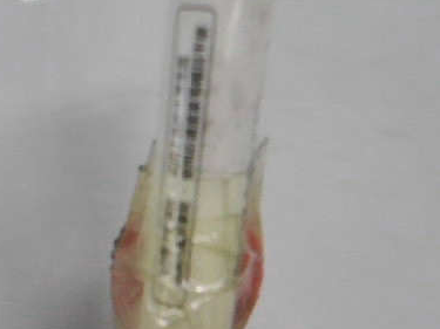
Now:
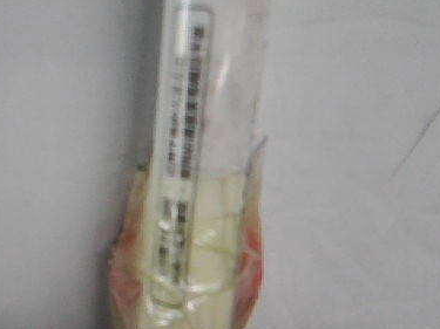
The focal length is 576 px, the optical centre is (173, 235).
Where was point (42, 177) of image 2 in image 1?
out of view
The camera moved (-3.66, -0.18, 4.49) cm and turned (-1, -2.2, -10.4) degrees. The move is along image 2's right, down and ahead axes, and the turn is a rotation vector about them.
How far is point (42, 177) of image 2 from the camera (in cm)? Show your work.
Match in image 1: out of view, so can't triangulate
Depth: about 10.6 cm
